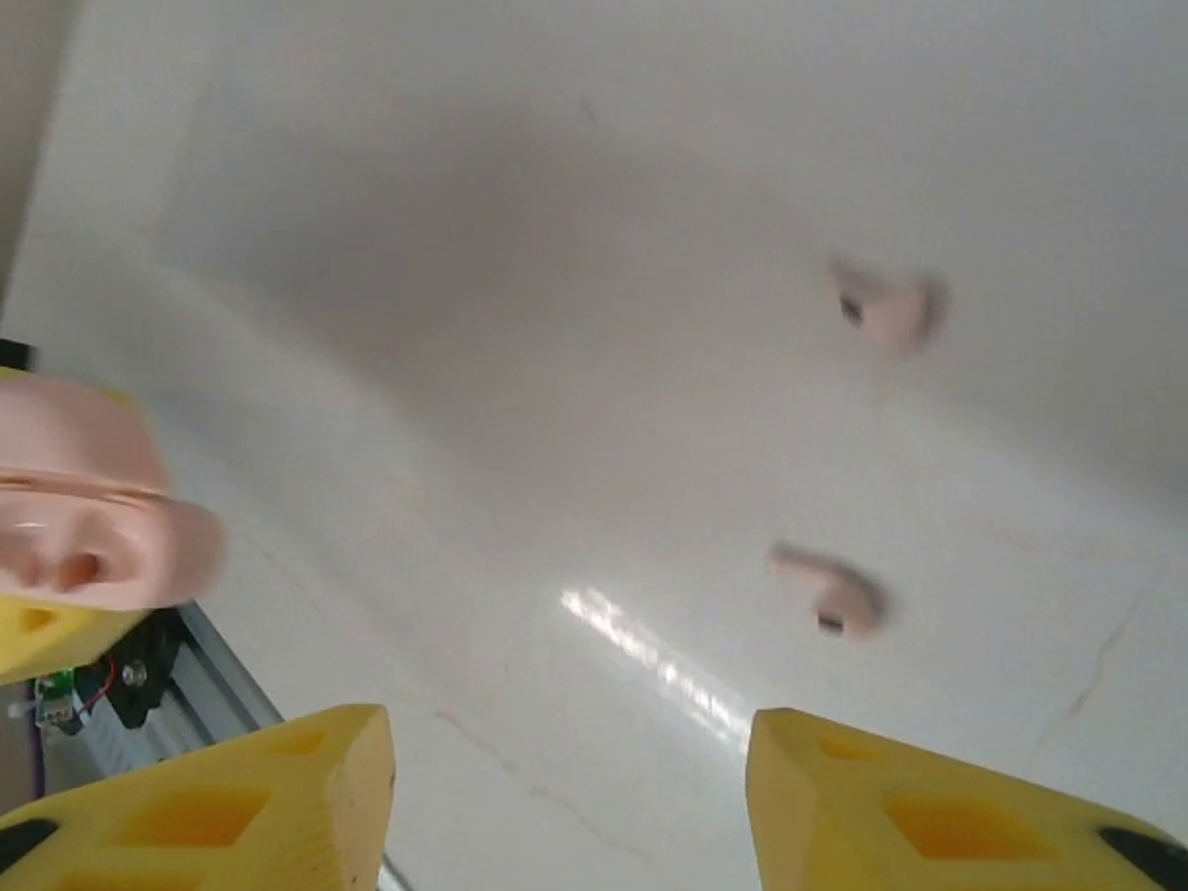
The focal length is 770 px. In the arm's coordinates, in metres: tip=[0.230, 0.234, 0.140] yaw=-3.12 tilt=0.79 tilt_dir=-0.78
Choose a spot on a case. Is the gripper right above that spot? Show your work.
Case: pixel (77, 546)
Going straight down, the gripper lands at: (836, 634)
Error right in the image ≈ -0.098 m
Error up in the image ≈ 0.022 m
Image right, in the arm's axes = (cos(yaw), sin(yaw)) = (cos(-3.12), sin(-3.12)) = (-1.000, -0.022)
Image up, in the arm's axes = (-sin(yaw), cos(yaw)) = (0.022, -1.000)
Move = error right * image right + error up * image up = -0.098 * (-1.000, -0.022) + 0.022 * (0.022, -1.000) = (0.098, -0.020) m
Target = tip + move = (0.230, 0.234) + (0.098, -0.020) = (0.328, 0.214) m
Distance to move = sqrt(0.098^2 + (-0.020)^2) = 0.100 m
Lined up (within 0.02 m)? 0.100 >= 0.02, so no
